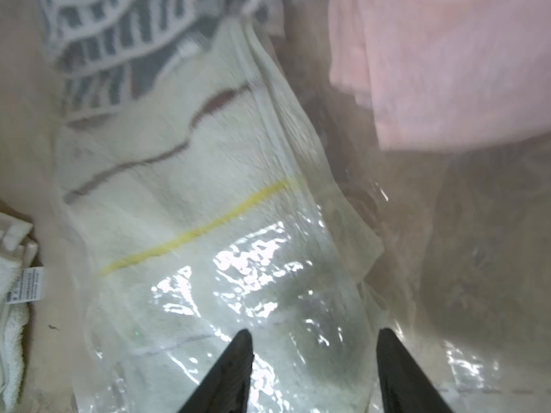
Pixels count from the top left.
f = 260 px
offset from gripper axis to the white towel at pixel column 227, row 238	left 4 cm / up 2 cm
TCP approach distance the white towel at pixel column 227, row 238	3 cm
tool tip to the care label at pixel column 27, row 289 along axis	11 cm
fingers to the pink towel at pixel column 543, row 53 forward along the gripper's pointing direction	4 cm
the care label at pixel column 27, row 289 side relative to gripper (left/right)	left
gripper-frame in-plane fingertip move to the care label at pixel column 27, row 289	left 26 cm / down 8 cm
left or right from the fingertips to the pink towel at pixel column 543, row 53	right
